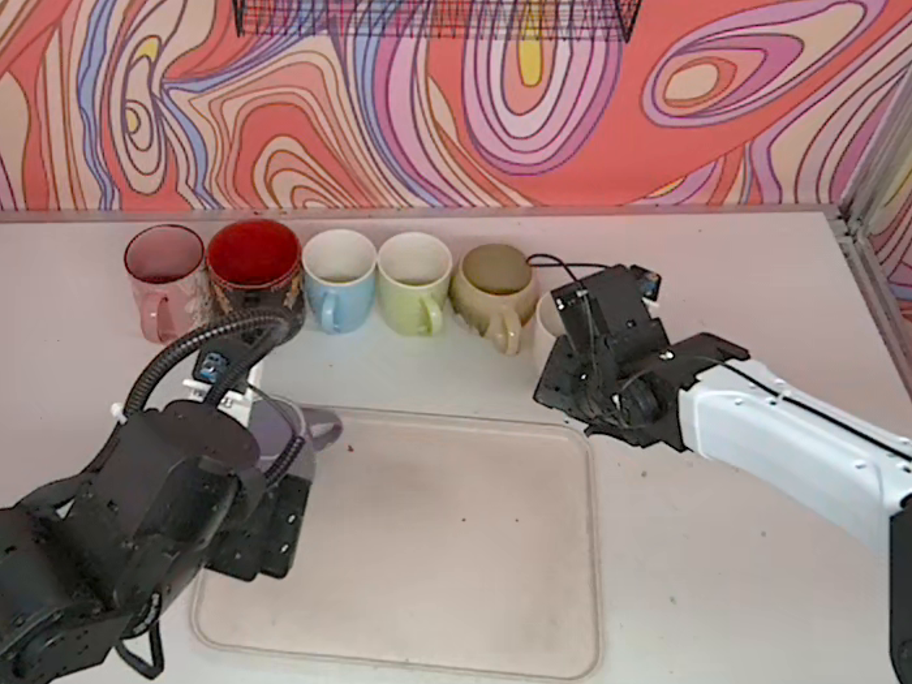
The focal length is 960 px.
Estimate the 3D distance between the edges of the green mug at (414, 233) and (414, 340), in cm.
11.9
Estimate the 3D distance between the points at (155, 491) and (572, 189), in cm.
90.5
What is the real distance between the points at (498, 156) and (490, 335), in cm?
27.1
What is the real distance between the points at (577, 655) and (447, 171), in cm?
61.2
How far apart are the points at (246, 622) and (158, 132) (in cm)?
59.8
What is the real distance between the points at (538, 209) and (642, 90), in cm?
20.7
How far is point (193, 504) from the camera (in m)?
0.48
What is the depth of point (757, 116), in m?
1.17
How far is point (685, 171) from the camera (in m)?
1.24
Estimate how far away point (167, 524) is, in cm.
48.6
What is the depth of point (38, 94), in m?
1.12
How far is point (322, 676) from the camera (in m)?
0.87
